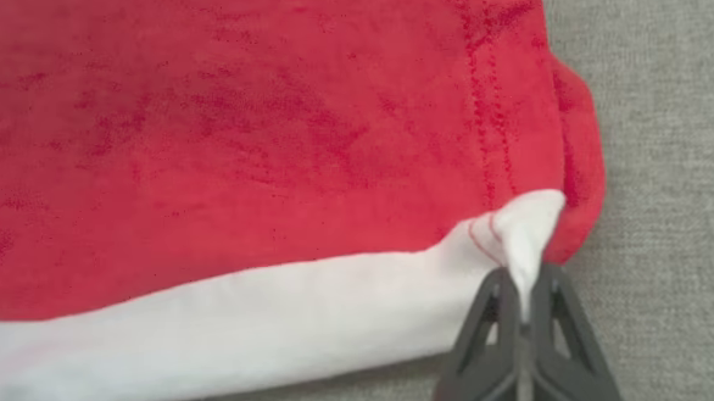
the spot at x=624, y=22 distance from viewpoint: 6.1 in
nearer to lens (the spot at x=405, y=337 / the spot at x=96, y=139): The spot at x=405, y=337
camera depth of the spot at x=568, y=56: 6.0 in
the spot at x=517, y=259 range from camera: 4.1 in
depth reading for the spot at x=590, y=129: 5.0 in
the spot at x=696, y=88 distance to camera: 5.2 in
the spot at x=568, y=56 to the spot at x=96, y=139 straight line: 4.6 in
